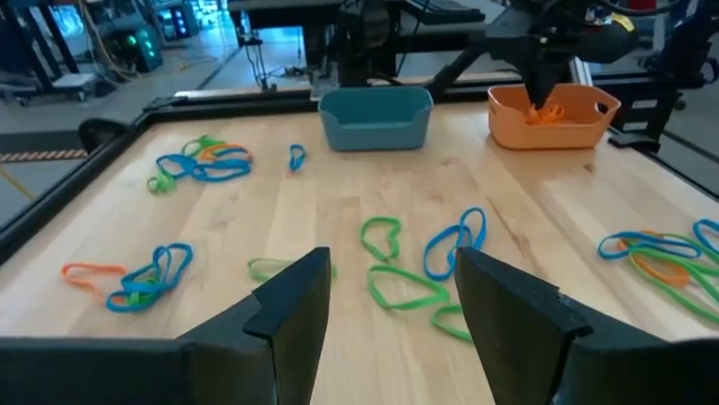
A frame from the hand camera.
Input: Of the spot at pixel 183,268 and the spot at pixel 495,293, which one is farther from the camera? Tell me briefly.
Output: The spot at pixel 183,268, it's more distant.
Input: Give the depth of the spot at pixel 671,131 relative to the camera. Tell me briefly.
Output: About 240.1 cm.
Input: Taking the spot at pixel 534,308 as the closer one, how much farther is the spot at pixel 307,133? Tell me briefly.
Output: By about 50.1 cm.
